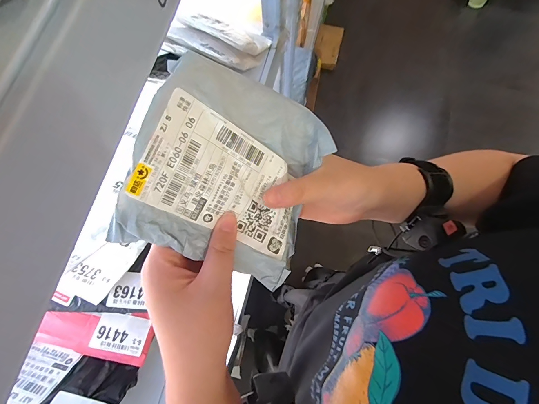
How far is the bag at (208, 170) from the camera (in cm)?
21.4
